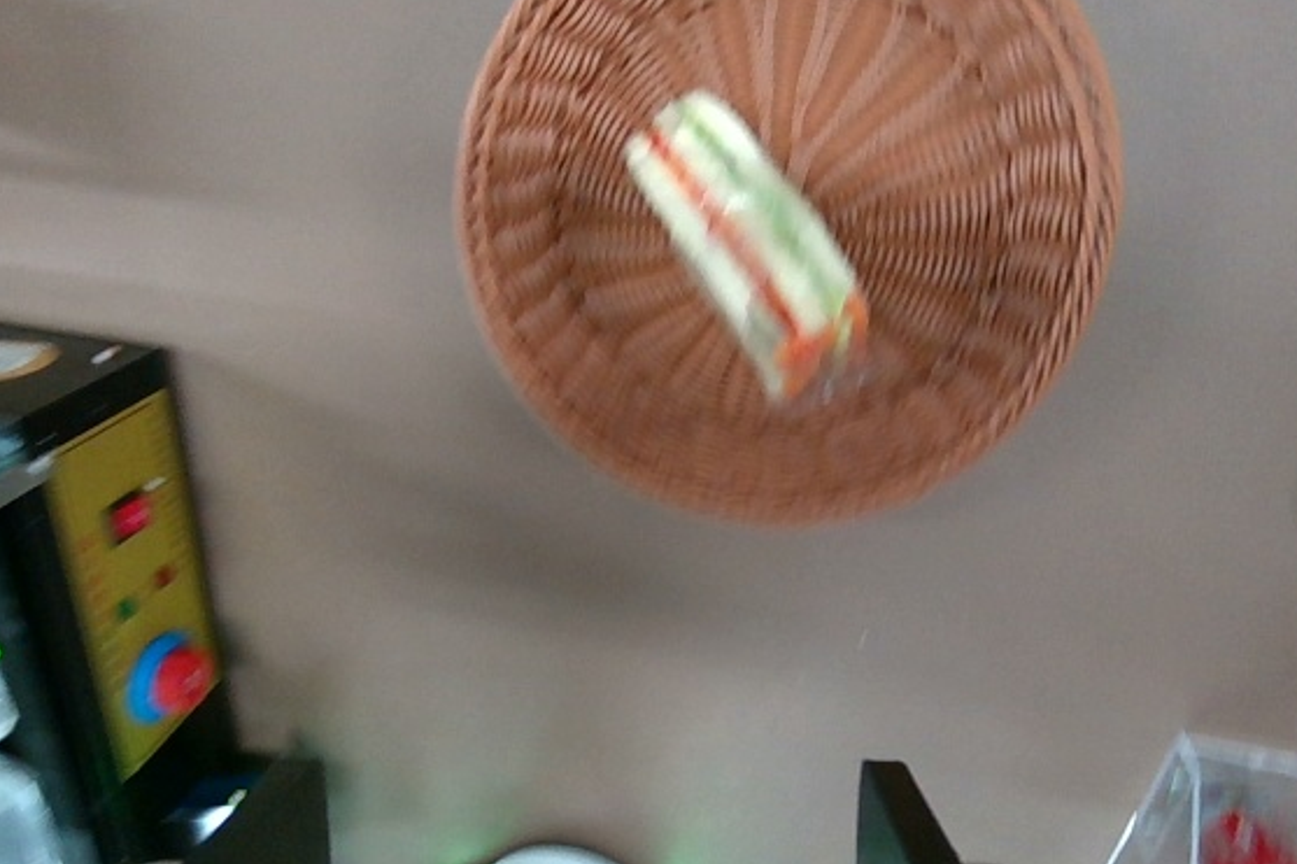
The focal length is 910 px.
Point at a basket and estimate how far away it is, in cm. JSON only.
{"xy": [592, 378], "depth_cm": 47.6}
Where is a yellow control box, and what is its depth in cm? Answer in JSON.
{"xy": [119, 590], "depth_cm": 52.6}
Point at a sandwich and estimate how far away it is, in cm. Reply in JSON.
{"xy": [743, 245], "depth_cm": 36.5}
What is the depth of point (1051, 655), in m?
0.55
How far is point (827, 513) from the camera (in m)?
0.46
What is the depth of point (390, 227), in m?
0.49
